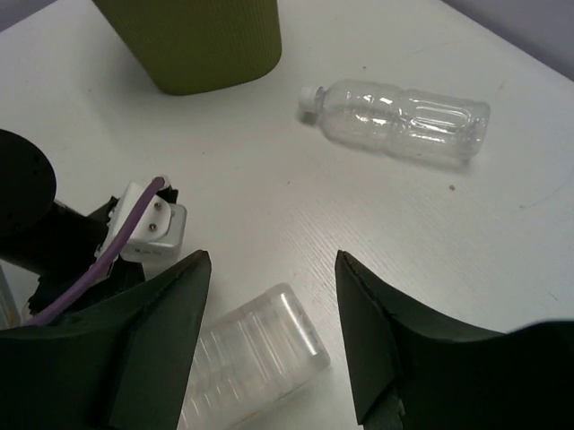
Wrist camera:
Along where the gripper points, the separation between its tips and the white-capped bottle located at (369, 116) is 0.277 meters.
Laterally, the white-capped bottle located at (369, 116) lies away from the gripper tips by 0.102 meters right.
